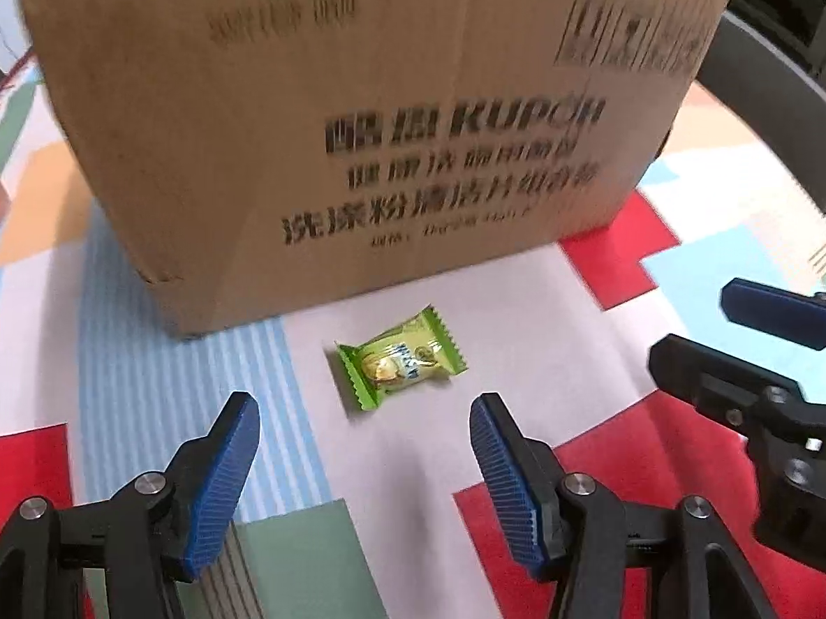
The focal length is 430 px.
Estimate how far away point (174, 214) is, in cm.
11.4
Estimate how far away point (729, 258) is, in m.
0.21
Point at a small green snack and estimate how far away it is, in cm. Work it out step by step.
Pixel: (413, 351)
Edge pixels: (350, 378), (450, 336)
Apparent size = sqrt((450 - 350)**2 + (378 - 336)**2) = 108 px
Actual size ~ 4.3 cm
Distance from the camera = focal length * actual size / apparent size = 430 * 4.3 / 108 = 17.1 cm
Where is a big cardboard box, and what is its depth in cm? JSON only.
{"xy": [305, 98], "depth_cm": 9.8}
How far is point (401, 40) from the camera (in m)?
0.09
